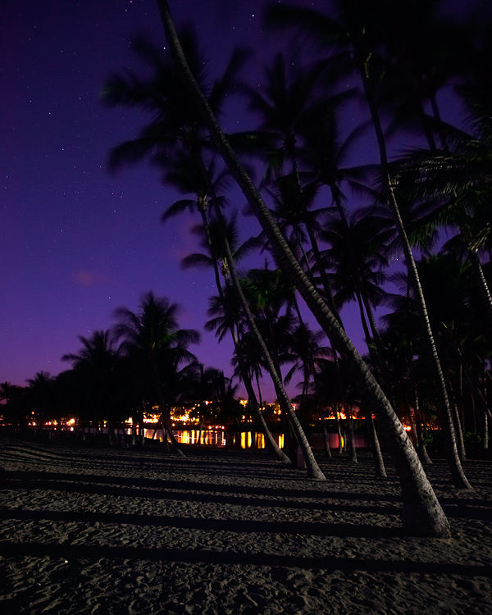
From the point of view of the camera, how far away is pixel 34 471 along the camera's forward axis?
1216 centimetres

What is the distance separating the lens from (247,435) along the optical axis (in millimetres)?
36594

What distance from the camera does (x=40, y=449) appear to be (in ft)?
77.3

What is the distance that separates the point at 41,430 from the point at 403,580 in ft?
257

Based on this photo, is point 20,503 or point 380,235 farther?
point 380,235

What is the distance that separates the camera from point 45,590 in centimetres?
342

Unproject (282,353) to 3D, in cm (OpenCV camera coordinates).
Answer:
(278, 353, 2895)

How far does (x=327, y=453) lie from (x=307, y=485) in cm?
1253

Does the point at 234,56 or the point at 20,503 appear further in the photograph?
the point at 234,56

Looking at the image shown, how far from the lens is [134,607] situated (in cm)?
316

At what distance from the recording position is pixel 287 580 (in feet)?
12.4

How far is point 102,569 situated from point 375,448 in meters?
10.5

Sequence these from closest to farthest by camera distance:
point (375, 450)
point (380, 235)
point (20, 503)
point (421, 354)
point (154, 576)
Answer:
1. point (154, 576)
2. point (20, 503)
3. point (375, 450)
4. point (380, 235)
5. point (421, 354)

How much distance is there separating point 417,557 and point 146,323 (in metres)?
22.8

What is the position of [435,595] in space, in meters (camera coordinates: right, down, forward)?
(1.72, 2.61, 3.45)

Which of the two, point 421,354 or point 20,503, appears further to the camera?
point 421,354

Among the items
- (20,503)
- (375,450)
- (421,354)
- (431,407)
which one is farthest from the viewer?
(431,407)

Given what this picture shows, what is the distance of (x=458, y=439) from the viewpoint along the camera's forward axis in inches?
717

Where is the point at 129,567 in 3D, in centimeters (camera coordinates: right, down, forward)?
(-124, 279, 408)

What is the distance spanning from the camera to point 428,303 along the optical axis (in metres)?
19.0

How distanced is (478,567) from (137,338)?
76.6 ft

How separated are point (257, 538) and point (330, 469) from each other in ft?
35.5

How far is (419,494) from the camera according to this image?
208 inches
